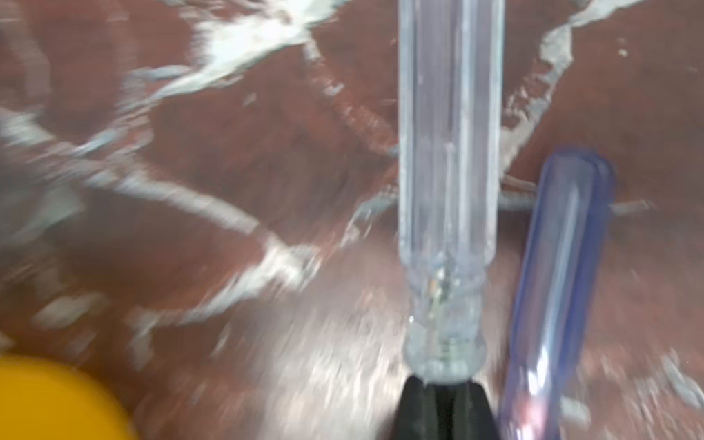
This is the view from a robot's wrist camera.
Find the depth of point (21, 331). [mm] roughly 183 mm
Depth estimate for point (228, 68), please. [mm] roughly 149 mm
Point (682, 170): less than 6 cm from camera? nope
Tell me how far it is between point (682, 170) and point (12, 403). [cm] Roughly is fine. roughly 20 cm
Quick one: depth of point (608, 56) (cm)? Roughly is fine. roughly 12 cm
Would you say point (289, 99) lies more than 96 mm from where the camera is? yep
